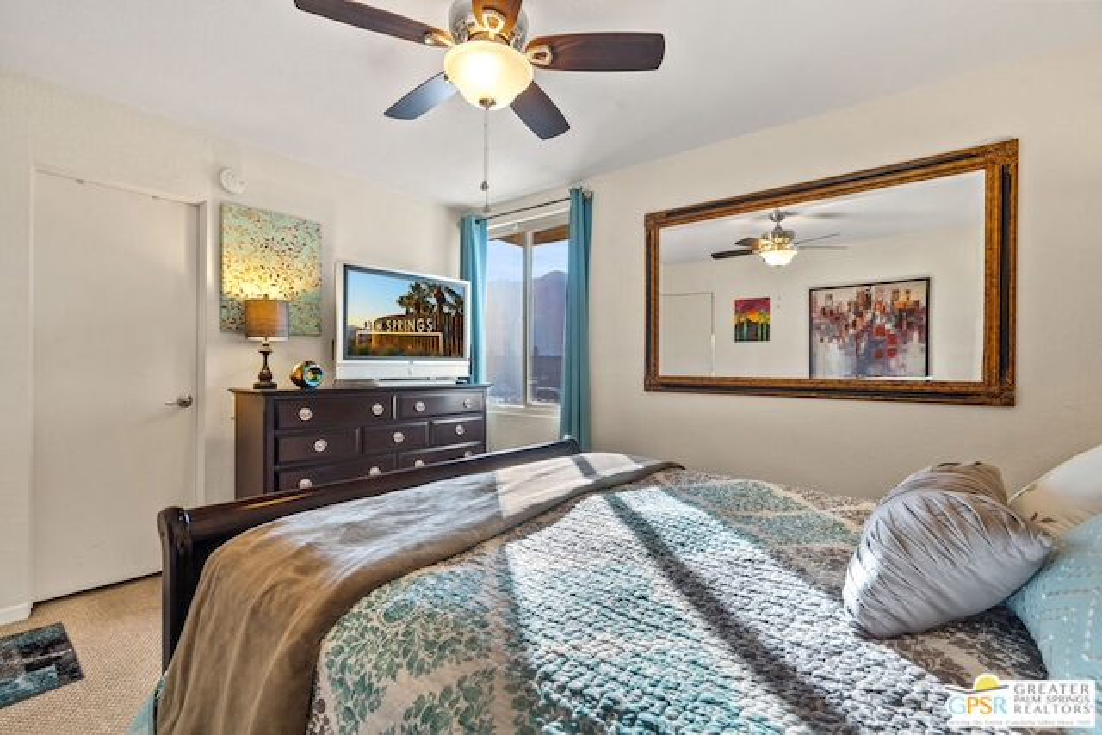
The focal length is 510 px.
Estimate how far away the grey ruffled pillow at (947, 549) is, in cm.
85.2
